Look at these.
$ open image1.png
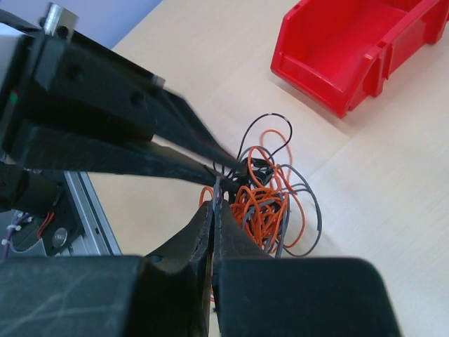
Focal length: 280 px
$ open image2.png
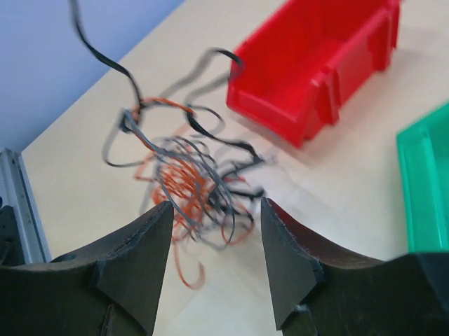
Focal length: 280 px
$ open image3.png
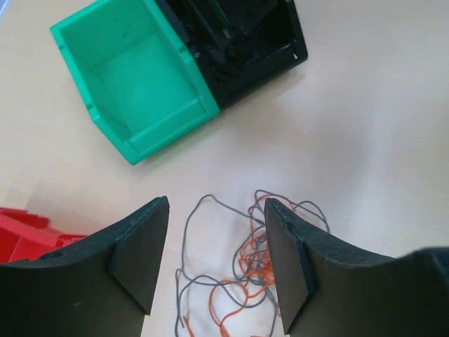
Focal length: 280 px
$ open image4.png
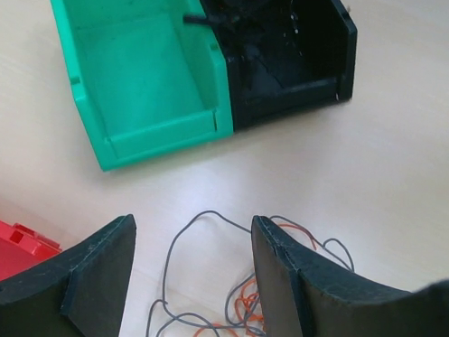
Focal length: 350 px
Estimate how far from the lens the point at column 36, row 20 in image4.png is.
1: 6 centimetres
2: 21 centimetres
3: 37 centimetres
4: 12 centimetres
3: 37 centimetres
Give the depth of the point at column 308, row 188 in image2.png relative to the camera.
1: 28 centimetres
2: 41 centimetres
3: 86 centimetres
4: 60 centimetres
1: 28 centimetres
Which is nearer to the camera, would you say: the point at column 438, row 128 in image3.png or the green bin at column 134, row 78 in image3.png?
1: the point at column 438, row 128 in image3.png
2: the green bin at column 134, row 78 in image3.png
1: the point at column 438, row 128 in image3.png
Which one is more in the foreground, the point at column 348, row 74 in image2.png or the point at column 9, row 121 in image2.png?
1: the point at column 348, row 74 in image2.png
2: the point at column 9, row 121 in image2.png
1: the point at column 348, row 74 in image2.png
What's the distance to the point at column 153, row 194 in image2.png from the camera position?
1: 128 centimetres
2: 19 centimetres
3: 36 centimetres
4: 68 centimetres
3: 36 centimetres
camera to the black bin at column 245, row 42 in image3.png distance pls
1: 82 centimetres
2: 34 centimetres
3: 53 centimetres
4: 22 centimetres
2: 34 centimetres
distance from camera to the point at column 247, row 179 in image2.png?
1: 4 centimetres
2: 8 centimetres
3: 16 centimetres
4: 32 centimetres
4: 32 centimetres
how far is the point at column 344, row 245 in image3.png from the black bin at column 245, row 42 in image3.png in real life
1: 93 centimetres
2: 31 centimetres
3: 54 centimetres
2: 31 centimetres
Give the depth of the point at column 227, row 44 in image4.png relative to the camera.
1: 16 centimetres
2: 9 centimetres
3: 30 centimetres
3: 30 centimetres
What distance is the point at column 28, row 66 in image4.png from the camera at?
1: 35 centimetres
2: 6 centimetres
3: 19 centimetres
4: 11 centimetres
1: 35 centimetres
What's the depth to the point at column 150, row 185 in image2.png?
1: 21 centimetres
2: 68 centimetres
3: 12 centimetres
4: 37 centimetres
4: 37 centimetres
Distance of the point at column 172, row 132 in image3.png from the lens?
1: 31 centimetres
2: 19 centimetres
1: 31 centimetres
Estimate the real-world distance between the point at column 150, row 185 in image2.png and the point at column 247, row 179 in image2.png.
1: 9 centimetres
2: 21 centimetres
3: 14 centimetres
3: 14 centimetres
